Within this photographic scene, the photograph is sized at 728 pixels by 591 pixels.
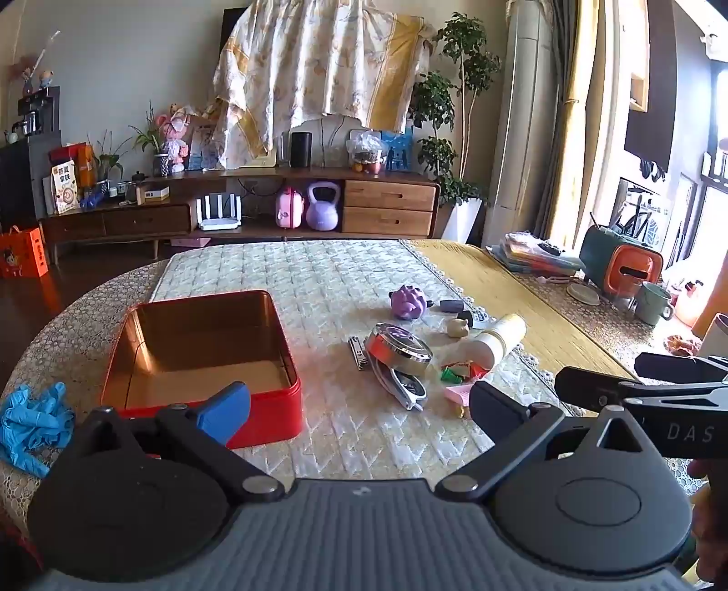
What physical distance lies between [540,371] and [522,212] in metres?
1.674

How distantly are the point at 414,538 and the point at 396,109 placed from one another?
2010mm

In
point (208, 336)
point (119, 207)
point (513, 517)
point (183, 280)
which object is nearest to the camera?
point (513, 517)

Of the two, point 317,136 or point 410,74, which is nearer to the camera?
point 410,74

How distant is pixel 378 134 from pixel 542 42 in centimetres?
116.3

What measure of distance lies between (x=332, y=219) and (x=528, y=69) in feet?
4.709

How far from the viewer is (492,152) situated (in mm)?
1840

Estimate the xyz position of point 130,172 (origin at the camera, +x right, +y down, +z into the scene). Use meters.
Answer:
(-1.465, -0.831, 1.692)

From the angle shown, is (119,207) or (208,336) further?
(119,207)

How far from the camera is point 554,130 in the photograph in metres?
1.519

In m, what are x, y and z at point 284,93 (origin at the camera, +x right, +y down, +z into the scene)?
(-0.418, -1.150, 1.584)

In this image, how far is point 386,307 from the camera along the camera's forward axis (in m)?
0.523

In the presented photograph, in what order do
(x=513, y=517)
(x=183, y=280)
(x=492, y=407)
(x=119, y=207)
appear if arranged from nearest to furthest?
(x=513, y=517), (x=492, y=407), (x=183, y=280), (x=119, y=207)

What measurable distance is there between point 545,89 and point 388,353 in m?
1.931

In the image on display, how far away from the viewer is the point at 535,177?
5.512 feet

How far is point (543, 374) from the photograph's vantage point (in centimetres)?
39.7

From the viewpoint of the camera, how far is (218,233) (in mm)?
1745

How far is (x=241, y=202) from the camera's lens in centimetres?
190.4

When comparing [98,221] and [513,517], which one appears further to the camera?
[98,221]

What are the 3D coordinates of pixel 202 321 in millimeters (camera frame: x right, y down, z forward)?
(-198, 22, 396)

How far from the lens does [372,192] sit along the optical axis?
1.729 meters

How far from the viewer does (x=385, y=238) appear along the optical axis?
1.859 m

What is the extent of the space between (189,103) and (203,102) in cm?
8.8
